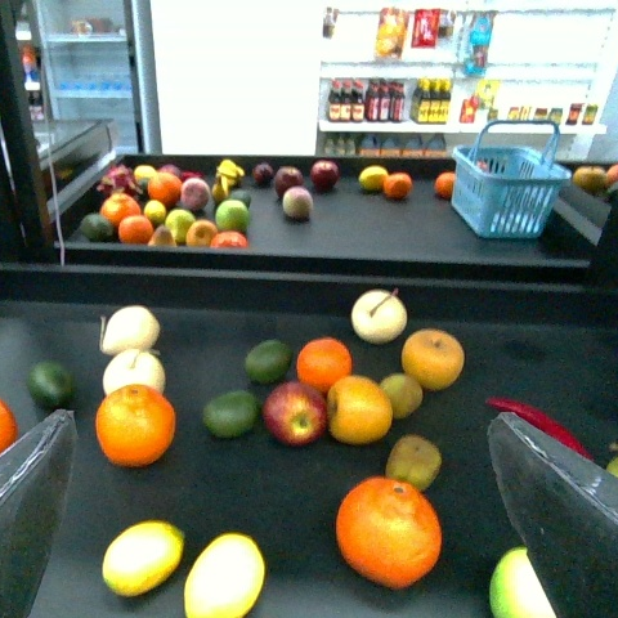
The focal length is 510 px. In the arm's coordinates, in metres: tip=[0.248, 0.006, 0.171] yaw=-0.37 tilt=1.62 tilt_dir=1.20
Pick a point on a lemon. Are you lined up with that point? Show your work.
Lemon: at (224, 576)
Spot straight below the gripper: below the image
Offset right in the image ≈ -0.030 m
Offset up in the image ≈ 0.222 m
Image right, in the arm's axes = (cos(yaw), sin(yaw)) = (cos(-0.37), sin(-0.37)) = (0.932, -0.362)
Image up, in the arm's axes = (-sin(yaw), cos(yaw)) = (0.362, 0.932)
Move = offset right × image right + offset up × image up = -0.030 × (0.932, -0.362) + 0.222 × (0.362, 0.932) = (0.052, 0.218) m
Goal = tip + move = (0.248, 0.006) + (0.052, 0.218) = (0.300, 0.224) m
Distance to move = √(0.052² + 0.218²) = 0.224 m
Lined up (within 0.02 m)? 0.224 ≥ 0.02, so no
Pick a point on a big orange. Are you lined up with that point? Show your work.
Big orange: at (388, 531)
Spot straight below the gripper: below the image
Offset right in the image ≈ 0.121 m
Offset up in the image ≈ 0.251 m
Image right, in the arm's axes = (cos(yaw), sin(yaw)) = (cos(-0.37), sin(-0.37)) = (0.932, -0.362)
Image up, in the arm's axes = (-sin(yaw), cos(yaw)) = (0.362, 0.932)
Move = offset right × image right + offset up × image up = 0.121 × (0.932, -0.362) + 0.251 × (0.362, 0.932) = (0.204, 0.190) m
Goal = tip + move = (0.248, 0.006) + (0.204, 0.190) = (0.452, 0.196) m
Distance to move = √(0.204² + 0.190²) = 0.279 m
Lined up (within 0.02 m)? 0.279 ≥ 0.02, so no
